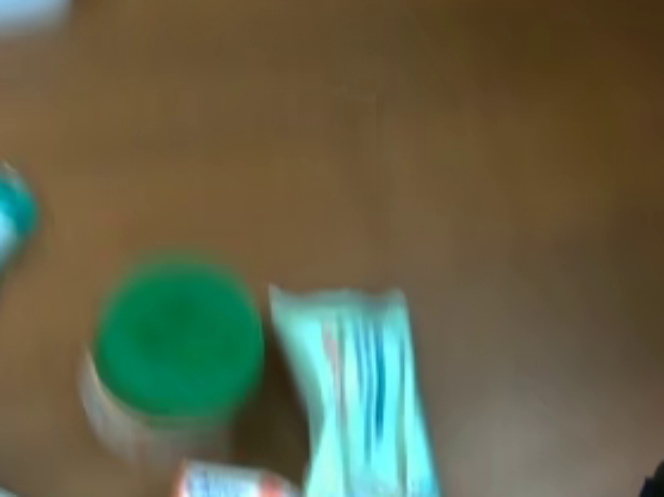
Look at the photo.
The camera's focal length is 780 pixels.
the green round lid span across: 65mm.
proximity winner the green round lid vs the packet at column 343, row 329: The green round lid.
